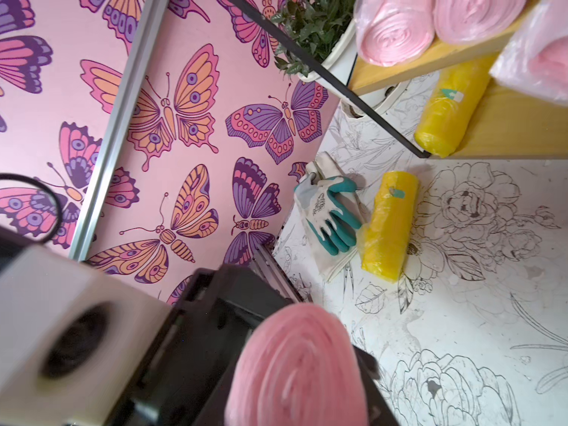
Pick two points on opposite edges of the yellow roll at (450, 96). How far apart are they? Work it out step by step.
True span ≈ 5.4 cm
Edge pixels: (434, 89), (476, 109)
Span in pixels = √((476 - 434)² + (109 - 89)²) = 47 px
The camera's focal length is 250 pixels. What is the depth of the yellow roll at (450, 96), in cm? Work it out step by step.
Distance = focal length × true span / span in pixels = 250 × 5.4 / 47 = 28.7 cm
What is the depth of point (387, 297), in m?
0.358
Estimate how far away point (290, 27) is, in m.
0.388
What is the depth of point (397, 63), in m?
0.212
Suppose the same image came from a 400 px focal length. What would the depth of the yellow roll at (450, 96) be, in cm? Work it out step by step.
Distance = focal length × true span / span in pixels = 400 × 5.4 / 47 = 46.0 cm
